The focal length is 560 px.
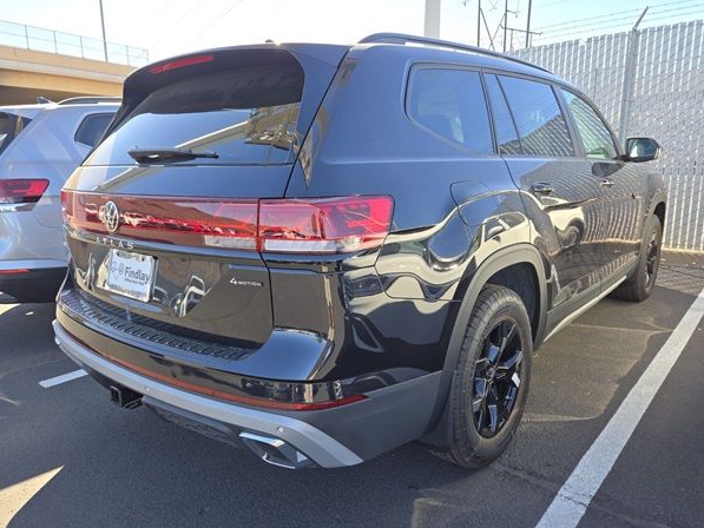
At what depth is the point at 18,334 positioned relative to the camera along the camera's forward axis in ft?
15.1

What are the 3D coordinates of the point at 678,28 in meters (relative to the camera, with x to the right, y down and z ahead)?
(4.57, -3.29, 7.87)

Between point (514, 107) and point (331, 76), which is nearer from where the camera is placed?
point (331, 76)

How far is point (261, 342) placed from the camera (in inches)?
74.5

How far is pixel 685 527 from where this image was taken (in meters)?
2.23

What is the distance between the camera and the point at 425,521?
7.54 feet

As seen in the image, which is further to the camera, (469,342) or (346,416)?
(469,342)

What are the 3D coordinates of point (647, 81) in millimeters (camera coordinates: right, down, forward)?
(4374, -2694, 8304)

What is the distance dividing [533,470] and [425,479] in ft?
1.69

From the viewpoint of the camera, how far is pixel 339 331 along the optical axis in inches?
70.8

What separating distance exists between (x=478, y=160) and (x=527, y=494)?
147 centimetres

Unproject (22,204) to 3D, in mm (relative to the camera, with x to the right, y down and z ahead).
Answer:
(-2373, -429, 3999)

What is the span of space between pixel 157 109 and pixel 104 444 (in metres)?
1.75

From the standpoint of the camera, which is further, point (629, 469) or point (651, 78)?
point (651, 78)

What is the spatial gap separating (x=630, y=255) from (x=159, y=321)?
3721 millimetres

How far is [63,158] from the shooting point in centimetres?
431

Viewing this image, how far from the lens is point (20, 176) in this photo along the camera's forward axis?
158 inches

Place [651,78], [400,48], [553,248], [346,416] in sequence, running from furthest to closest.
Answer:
1. [651,78]
2. [553,248]
3. [400,48]
4. [346,416]

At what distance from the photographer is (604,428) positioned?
3000 mm

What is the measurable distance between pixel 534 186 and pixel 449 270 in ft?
3.07

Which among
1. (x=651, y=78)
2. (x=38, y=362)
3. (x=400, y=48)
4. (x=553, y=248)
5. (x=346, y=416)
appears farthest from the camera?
(x=651, y=78)

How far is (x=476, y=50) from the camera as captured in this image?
291 centimetres

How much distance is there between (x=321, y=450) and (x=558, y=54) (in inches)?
356
